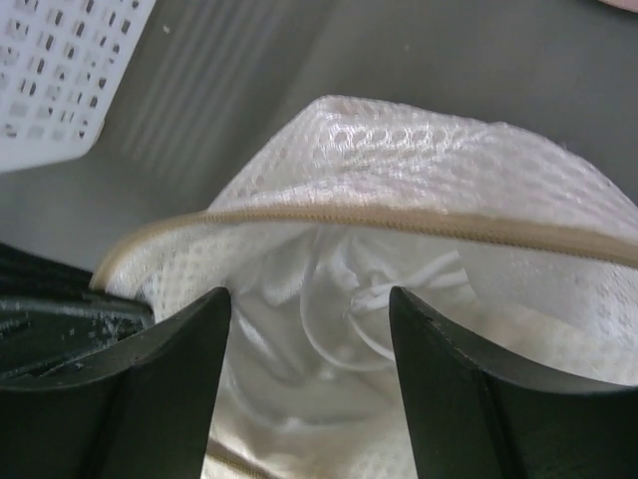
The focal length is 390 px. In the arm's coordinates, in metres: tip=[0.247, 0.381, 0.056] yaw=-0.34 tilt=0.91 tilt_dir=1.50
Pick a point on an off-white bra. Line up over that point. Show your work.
Off-white bra: pixel (345, 318)
Spot straight below the gripper: (330, 287)
Error right in the picture ~ 0.007 m
Error up in the picture ~ -0.013 m
Picture right, in the arm's axes = (cos(yaw), sin(yaw)) = (cos(-0.34), sin(-0.34)) = (0.943, -0.333)
Picture up, in the arm's axes = (-sin(yaw), cos(yaw)) = (0.333, 0.943)
Move = error right * picture right + error up * picture up = 0.007 * (0.943, -0.333) + (-0.013) * (0.333, 0.943) = (0.002, -0.015) m
Goal = tip + move = (0.247, 0.381) + (0.002, -0.015) = (0.249, 0.366) m
Distance to move = sqrt(0.002**2 + (-0.015)**2) = 0.015 m
Already lined up (within 0.02 m)? 0.015 < 0.02, so yes
